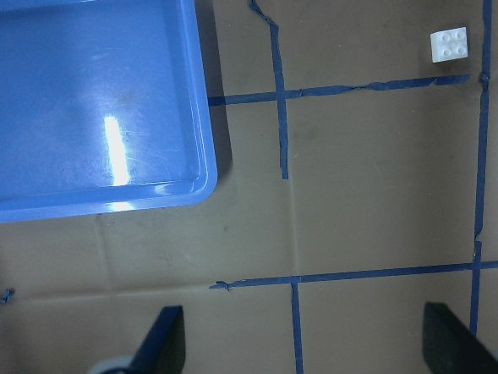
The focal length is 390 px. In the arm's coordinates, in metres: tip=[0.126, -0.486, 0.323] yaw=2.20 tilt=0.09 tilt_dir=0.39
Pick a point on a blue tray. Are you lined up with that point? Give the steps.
Blue tray: at (106, 132)
Spot straight below the gripper: (288, 171)
Offset right in the picture ≈ -0.219 m
Offset up in the picture ≈ 0.051 m
Picture right, in the arm's axes = (cos(yaw), sin(yaw)) = (cos(2.20), sin(2.20)) = (-0.589, 0.808)
Picture up, in the arm's axes = (-sin(yaw), cos(yaw)) = (-0.808, -0.589)
Move = offset right × picture right + offset up × picture up = -0.219 × (-0.589, 0.808) + 0.051 × (-0.808, -0.589) = (0.088, -0.207) m
Goal = tip + move = (0.126, -0.486) + (0.088, -0.207) = (0.214, -0.693) m
Distance to move = √(0.088² + (-0.207)²) = 0.225 m
Lined up (within 0.02 m)? 0.225 ≥ 0.02, so no
